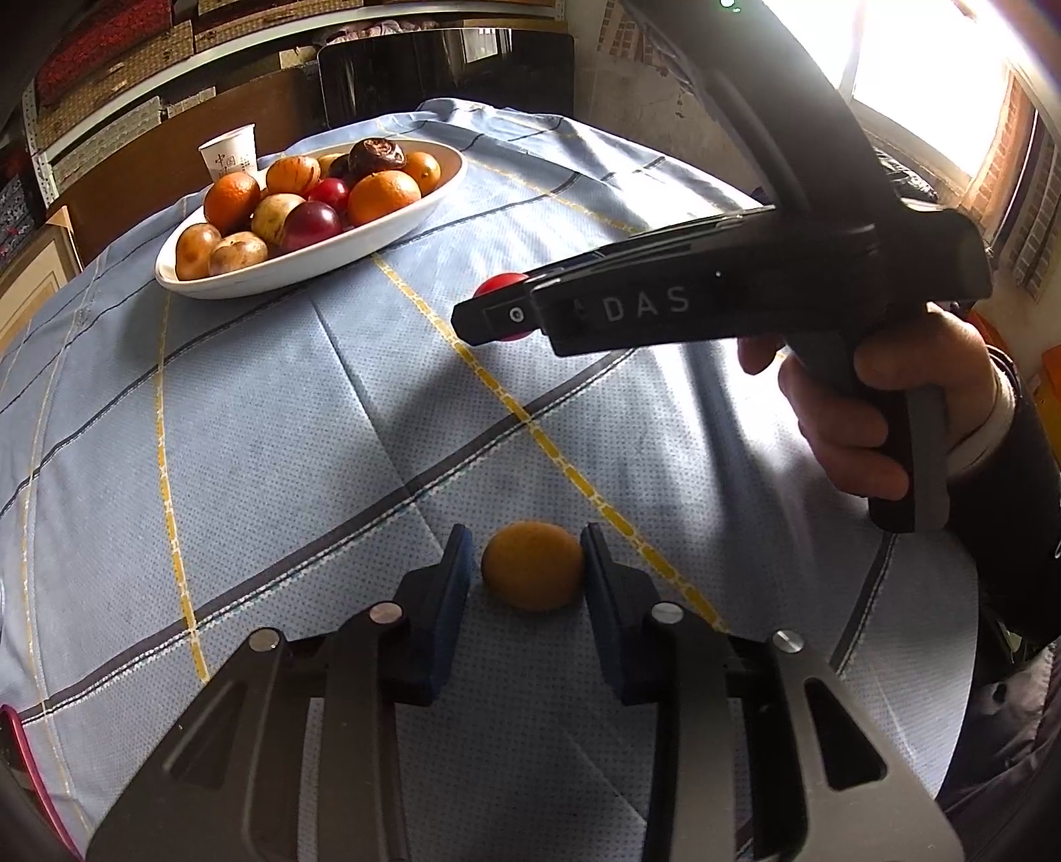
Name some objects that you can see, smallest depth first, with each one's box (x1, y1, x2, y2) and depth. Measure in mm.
1. brown round fruit: [481, 522, 584, 612]; 109 mm
2. brown round fruit: [209, 231, 269, 276]; 180 mm
3. orange fruit: [204, 172, 261, 235]; 186 mm
4. white oval plate: [155, 138, 466, 299]; 191 mm
5. brown round fruit: [251, 194, 304, 245]; 194 mm
6. brown round fruit: [266, 156, 321, 198]; 199 mm
7. orange fruit: [347, 170, 422, 227]; 200 mm
8. brown round fruit: [344, 138, 406, 186]; 209 mm
9. orange fruit: [403, 152, 441, 196]; 239 mm

